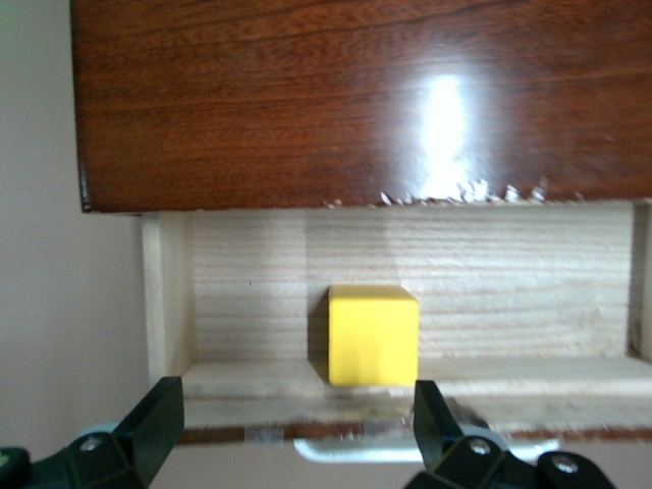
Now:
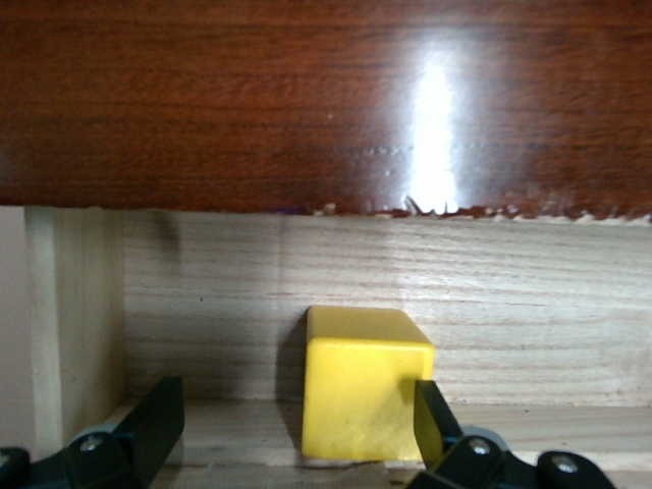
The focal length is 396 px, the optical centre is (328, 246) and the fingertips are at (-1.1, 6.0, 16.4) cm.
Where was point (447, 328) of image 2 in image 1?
[435, 298]
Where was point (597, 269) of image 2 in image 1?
[549, 247]
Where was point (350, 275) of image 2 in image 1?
[359, 260]
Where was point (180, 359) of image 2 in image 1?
[236, 329]
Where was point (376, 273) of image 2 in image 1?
[378, 258]
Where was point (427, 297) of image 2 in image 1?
[418, 275]
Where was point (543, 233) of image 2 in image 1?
[504, 222]
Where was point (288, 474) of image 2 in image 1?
[320, 403]
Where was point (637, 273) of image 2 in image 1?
[581, 249]
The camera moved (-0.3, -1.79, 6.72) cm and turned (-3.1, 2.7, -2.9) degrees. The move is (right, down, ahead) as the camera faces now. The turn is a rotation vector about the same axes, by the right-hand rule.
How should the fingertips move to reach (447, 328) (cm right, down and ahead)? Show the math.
Same point in image 1: (435, 298)
Lens distortion: small
Without the rotation = (435, 298) rotated by (3.1, -2.7, 2.9) degrees = (412, 281)
Parallax in y = 281 - 328 = -47 px
Pixels from centre = 281 - 246 = 35 px
Depth = (focal length · move down - pixels from centre · move ahead) / parallax = (396 · (-1.79) - 35 · 6.72) / (-47) = (-708.84 - 235.2) / (-47) = -944.04 / (-47) = 20.1 cm
Right of the camera = (x - centre x) · depth / focal length = (447 - 328) · 20.1 / 396 = 6.0 cm
Down from the camera = (y - centre y) · depth / focal length = (328 - 246) · 20.1 / 396 = 4.2 cm
From the fingertips = (right, down, depth) - fingertips = (6.0, 4.2, 20.1) - (-1.1, 6.0, 16.4) = (7.1, -1.8, 3.7) cm
Between the fingers? no
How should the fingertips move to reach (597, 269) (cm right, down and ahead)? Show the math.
Same point in image 1: (549, 247)
Lens distortion: small
Without the rotation = (549, 247) rotated by (3.1, -2.7, 2.9) degrees = (525, 236)
Parallax in x = 525 - 597 = -72 px
Pixels from centre = 525 - 328 = 197 px
Depth = (focal length · move right - pixels from centre · move ahead) / parallax = (396 · (-0.3) - 197 · 6.72) / (-72) = (-118.8 - 1323.84) / (-72) = -1442.64 / (-72) = 20.0 cm
Right of the camera ≈ 13.8 cm
Down from the camera ≈ 1.2 cm
From the fingertips = (right, down, depth) - fingertips = (13.8, 1.2, 20.0) - (-1.1, 6.0, 16.4) = (14.9, -4.8, 3.6) cm
Between the fingers? no
